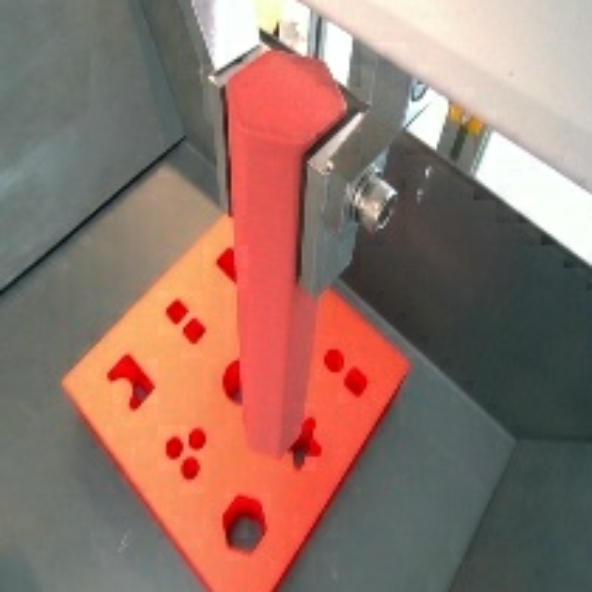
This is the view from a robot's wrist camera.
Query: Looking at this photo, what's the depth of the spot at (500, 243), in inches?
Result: 14.3
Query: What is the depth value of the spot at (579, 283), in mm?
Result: 338
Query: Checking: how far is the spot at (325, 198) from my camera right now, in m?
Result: 0.117
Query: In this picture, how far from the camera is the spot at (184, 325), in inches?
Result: 16.5
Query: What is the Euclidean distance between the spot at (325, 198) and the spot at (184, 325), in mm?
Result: 325
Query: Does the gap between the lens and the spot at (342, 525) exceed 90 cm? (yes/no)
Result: No
